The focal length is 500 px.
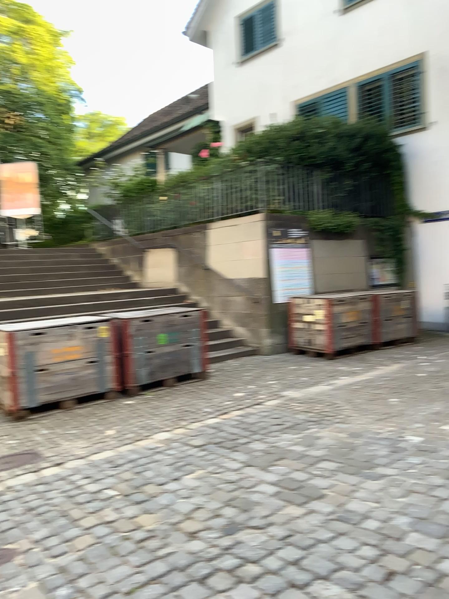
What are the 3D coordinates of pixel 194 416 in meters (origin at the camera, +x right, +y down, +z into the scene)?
(-0.29, 1.23, 4.96)

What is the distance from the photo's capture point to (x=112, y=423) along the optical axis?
494 centimetres

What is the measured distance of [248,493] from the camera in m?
3.09

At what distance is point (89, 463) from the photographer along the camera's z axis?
387 centimetres

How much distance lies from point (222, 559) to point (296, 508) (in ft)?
2.05

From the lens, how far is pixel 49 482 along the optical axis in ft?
11.6

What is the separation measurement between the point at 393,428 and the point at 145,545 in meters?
2.37

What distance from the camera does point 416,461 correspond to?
3373 mm

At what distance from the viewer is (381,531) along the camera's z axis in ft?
8.20

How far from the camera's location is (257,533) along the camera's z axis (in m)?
2.59

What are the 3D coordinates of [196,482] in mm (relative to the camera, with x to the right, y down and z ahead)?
(-182, 1271, 3346)

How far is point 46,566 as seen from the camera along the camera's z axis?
97.4 inches

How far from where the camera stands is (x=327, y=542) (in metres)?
2.43

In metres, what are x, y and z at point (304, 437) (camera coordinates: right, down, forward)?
(0.65, 1.18, 4.05)
